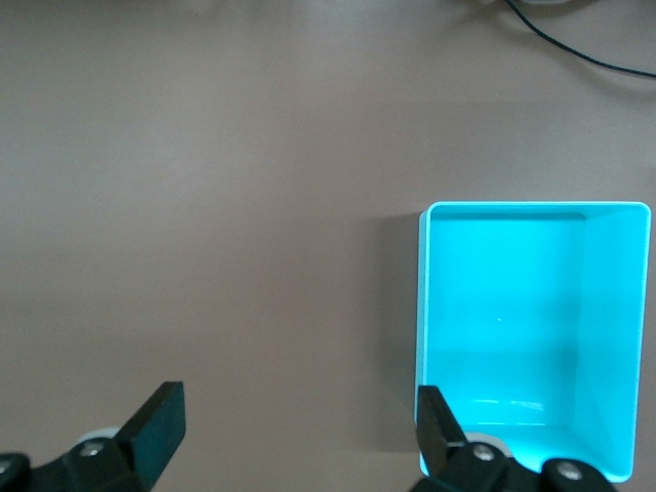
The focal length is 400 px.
the empty bin at (422,308) depth from viewpoint: 47.8 centimeters.
the spot at pixel (610,214) depth from viewpoint: 48.4 centimeters.
the spot at pixel (545,17) depth from viewpoint: 50.4 centimeters.
the spot at pixel (466,351) depth from viewpoint: 55.0 centimeters.
the spot at pixel (556,77) depth from viewpoint: 51.0 centimeters.
